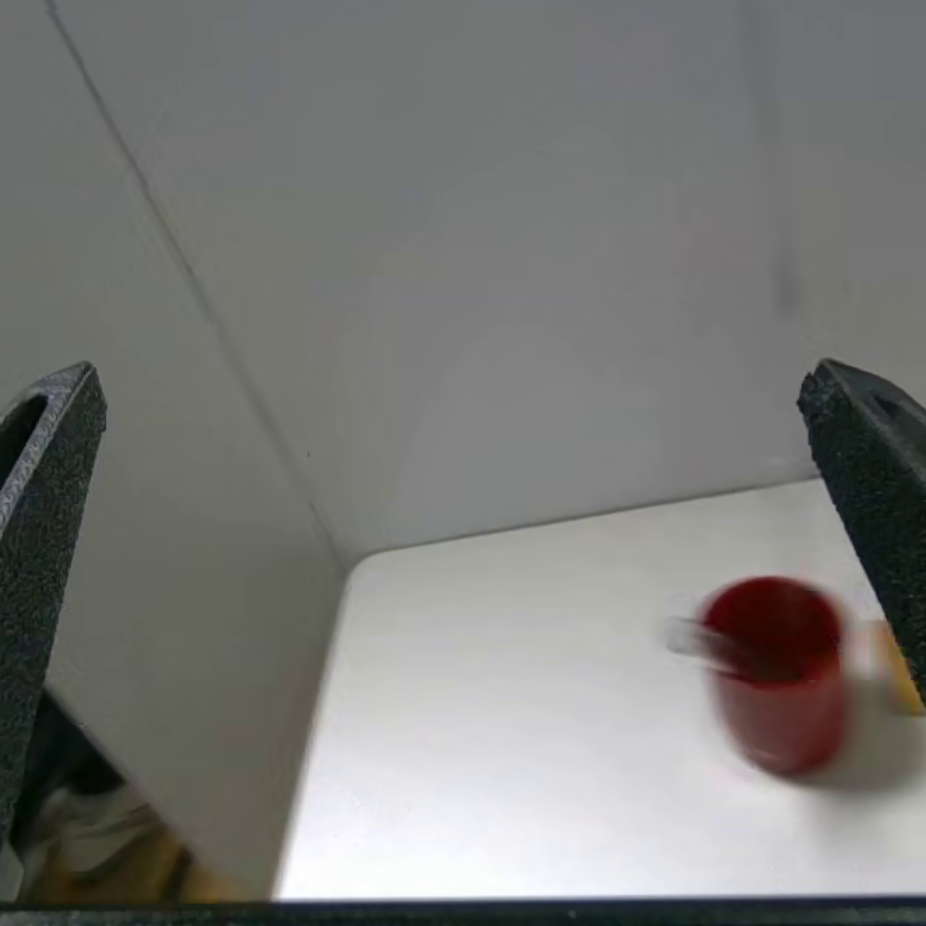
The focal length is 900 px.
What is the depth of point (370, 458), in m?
0.756
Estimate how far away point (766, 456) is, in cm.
69.1
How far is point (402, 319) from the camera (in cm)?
67.0
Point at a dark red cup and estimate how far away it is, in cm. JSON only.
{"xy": [784, 704], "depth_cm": 47.8}
